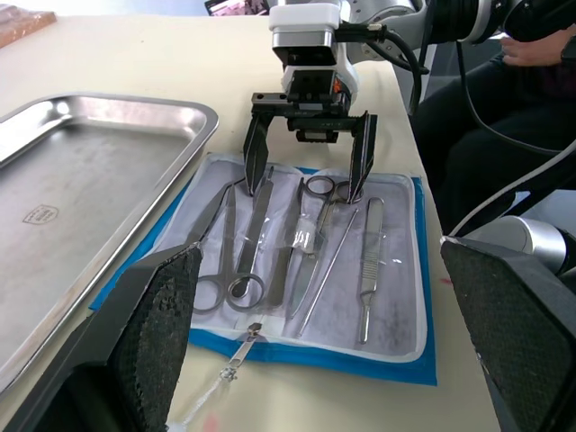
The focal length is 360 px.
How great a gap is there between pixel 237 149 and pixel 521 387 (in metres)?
0.280

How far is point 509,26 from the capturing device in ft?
1.033

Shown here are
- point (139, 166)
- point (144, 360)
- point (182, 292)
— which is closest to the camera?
point (144, 360)

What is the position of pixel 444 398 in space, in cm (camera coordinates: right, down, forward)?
(7.3, 8.5, 16.3)

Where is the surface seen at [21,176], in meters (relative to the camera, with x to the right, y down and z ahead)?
(-0.238, -0.035, 0.310)

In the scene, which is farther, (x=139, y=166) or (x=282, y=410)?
(x=139, y=166)

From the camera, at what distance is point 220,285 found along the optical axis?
0.692ft

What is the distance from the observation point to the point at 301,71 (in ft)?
0.909

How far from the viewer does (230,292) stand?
0.207 metres

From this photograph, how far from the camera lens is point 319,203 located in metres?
0.262

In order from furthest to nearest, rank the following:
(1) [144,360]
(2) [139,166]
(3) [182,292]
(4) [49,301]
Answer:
(2) [139,166] → (4) [49,301] → (3) [182,292] → (1) [144,360]

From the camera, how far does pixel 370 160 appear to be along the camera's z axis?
0.261 metres

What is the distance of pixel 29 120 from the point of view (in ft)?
1.122

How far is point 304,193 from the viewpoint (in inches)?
10.63

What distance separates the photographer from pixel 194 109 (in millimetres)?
337

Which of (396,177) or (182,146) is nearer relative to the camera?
(396,177)

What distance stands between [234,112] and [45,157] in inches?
7.31

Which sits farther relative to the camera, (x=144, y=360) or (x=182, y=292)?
(x=182, y=292)

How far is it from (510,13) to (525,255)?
32.7cm

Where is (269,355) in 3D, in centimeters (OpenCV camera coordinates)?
(-1.0, 7.1, 17.9)

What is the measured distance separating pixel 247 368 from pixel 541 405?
13.9 centimetres

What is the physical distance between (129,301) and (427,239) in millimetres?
210

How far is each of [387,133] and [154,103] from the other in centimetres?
23.1
